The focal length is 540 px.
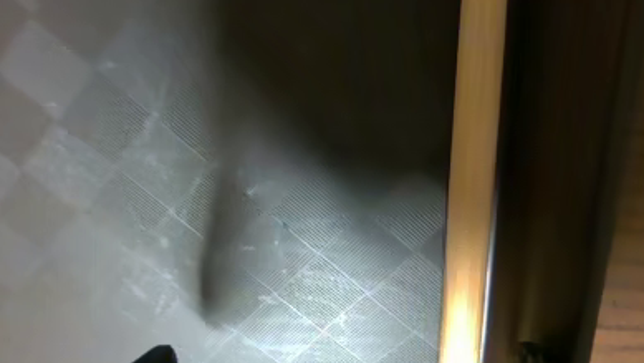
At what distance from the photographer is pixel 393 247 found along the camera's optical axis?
0.326ft

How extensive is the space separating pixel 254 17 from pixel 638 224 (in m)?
0.08

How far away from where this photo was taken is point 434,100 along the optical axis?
0.09 m

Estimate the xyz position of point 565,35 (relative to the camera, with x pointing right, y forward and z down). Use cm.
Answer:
(3.9, 8.5, -2.3)

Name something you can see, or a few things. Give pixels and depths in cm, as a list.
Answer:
- thin wooden chopstick (477, 146): 9.1 cm

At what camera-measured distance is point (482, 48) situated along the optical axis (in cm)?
8.5

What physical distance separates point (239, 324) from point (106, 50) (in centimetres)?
5.7

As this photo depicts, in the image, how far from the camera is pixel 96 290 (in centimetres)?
10.8

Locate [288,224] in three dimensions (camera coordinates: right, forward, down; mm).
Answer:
(-6, 100, 8)

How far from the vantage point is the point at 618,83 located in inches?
3.43

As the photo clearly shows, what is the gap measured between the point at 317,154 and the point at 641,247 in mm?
63

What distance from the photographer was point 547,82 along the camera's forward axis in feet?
0.29

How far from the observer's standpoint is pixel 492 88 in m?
0.09

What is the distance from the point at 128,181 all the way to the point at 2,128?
2.4 centimetres

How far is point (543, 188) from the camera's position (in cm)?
9.4
